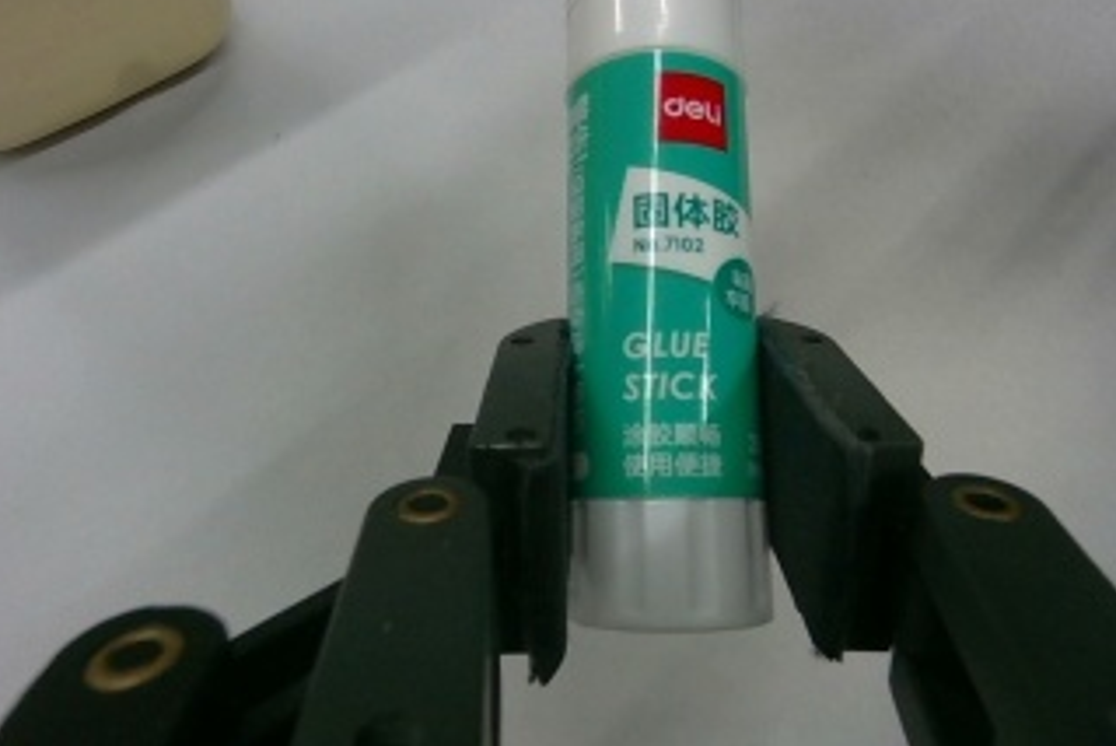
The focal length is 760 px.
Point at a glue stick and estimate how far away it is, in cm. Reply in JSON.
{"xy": [666, 481], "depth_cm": 7.6}
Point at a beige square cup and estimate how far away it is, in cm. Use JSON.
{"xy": [40, 8], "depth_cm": 16.2}
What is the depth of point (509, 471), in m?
0.067
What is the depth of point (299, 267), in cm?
18.1
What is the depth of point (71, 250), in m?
0.177
